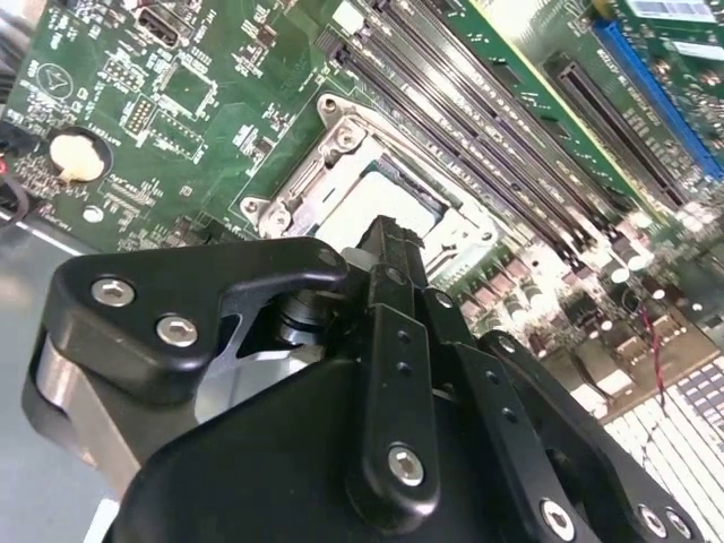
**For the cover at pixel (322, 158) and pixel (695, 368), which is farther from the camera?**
Pixel (695, 368), by depth.

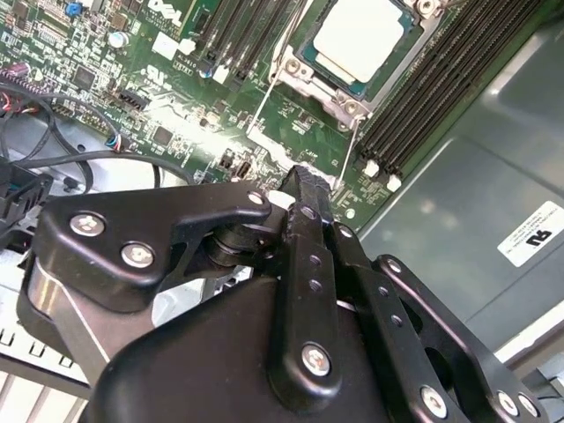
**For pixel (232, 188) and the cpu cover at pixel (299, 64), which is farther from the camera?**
The cpu cover at pixel (299, 64), by depth.

